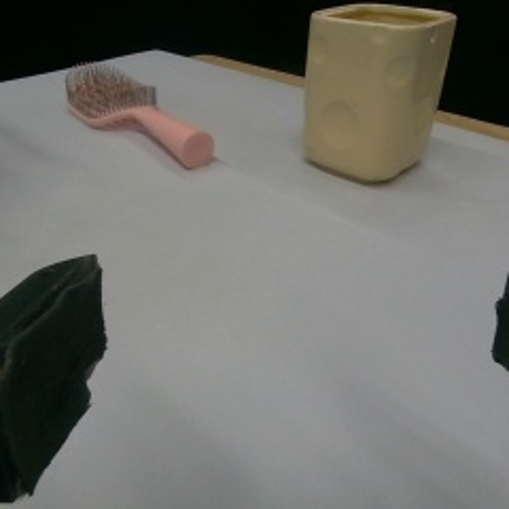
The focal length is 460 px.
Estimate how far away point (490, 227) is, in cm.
29.7
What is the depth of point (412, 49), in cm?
28.4
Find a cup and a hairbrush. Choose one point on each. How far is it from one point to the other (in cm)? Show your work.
Cup: pixel (378, 45), depth ~ 28.5 cm
Hairbrush: pixel (111, 100), depth ~ 44.4 cm
Difference across the image ~ 21.5 cm
Depth difference = 44.4 - 28.5 = 15.9 cm
Distance = sqrt(difference across the image**2 + depth difference**2) = sqrt(21.5**2 + 15.9**2) = 26.7 cm
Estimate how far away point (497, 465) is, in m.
0.166
